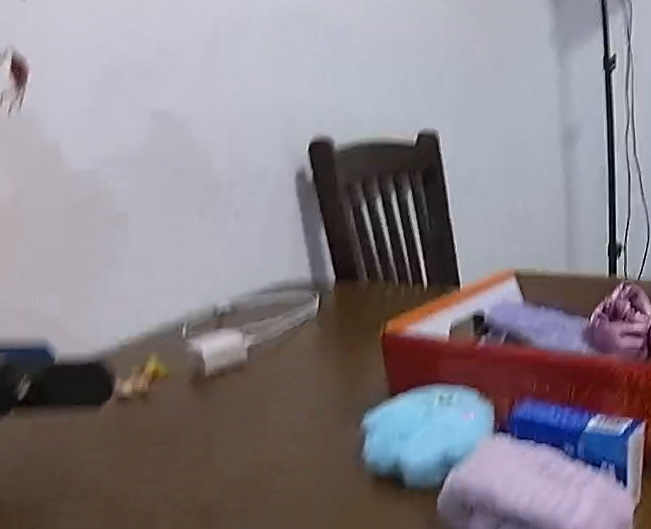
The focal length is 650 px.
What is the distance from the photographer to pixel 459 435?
1.250 ft

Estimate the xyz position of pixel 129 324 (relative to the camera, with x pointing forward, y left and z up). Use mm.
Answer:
(888, 279, -74)

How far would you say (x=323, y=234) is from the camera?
1.194m

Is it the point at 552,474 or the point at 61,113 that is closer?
the point at 552,474

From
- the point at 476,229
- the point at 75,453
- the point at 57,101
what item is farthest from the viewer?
the point at 476,229

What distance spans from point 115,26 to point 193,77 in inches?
6.23

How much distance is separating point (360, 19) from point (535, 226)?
0.957 metres

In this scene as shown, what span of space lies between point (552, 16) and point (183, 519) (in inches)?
79.00

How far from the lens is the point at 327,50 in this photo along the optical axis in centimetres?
117.4

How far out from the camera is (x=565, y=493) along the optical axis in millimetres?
285

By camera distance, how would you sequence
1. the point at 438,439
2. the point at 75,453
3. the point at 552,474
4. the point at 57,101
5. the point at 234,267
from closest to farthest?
1. the point at 552,474
2. the point at 438,439
3. the point at 75,453
4. the point at 57,101
5. the point at 234,267

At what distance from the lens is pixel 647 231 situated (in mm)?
1874

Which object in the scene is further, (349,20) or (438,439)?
(349,20)

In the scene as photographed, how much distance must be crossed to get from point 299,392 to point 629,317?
0.304 meters

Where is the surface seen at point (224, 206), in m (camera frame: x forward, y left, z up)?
(1.015, 0.161, 0.095)

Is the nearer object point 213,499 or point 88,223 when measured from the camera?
point 213,499

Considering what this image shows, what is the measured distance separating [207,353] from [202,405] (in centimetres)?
8.2

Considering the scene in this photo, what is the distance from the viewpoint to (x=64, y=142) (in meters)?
0.801

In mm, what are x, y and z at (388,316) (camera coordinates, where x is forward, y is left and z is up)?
(797, -78, -65)

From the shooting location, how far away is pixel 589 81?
1.924 m

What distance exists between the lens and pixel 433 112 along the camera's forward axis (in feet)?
4.768

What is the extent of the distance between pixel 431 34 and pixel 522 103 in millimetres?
494

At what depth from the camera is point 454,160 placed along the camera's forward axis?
5.013 feet
